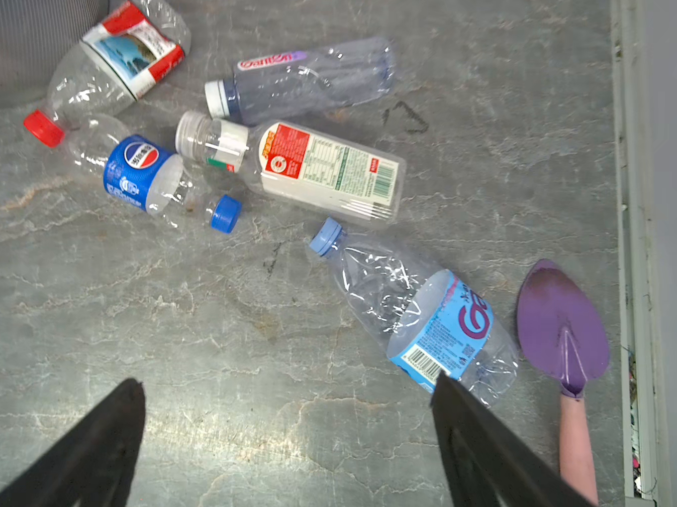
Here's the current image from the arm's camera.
Q: Suppose a robot labels objects in order along a horizontal pass, and the red-cap bottle at (x=114, y=66) gets an earlier label than the purple trowel at (x=560, y=327). Did it start at the left or right?
A: Left
Q: A guess about which side of the big blue-label bottle at (x=422, y=317) the purple trowel at (x=560, y=327) is on turned out incorrect. Which side was guessed, left or right?
A: Left
Q: If the red-cap bottle at (x=114, y=66) slid straight away from the gripper, which way would it move across this image, right or left?
A: Left
Q: If fog creeps into the image from the bottom edge, which of the purple trowel at (x=560, y=327) or the red-cap bottle at (x=114, y=66) is swallowed first?
A: The purple trowel
